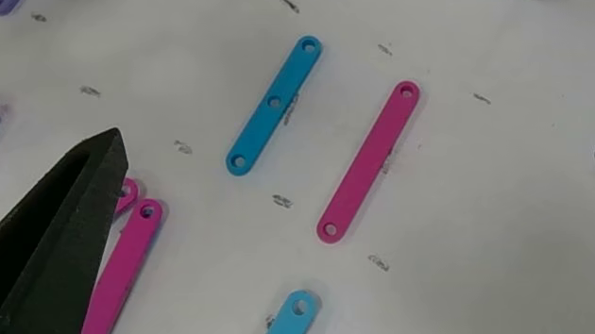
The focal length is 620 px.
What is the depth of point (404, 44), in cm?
45.4
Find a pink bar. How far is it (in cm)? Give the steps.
Location: (379, 144)
Edge pixels: (324, 240), (414, 82)
Size in pixels = sqrt((414 - 324)^2 + (240 - 82)^2) = 182 px
True size ≈ 13.0 cm
Depth = focal length * true size / size in pixels = 620 * 13.0 / 182 = 44.3 cm
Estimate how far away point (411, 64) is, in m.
0.45
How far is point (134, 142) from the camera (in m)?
0.44
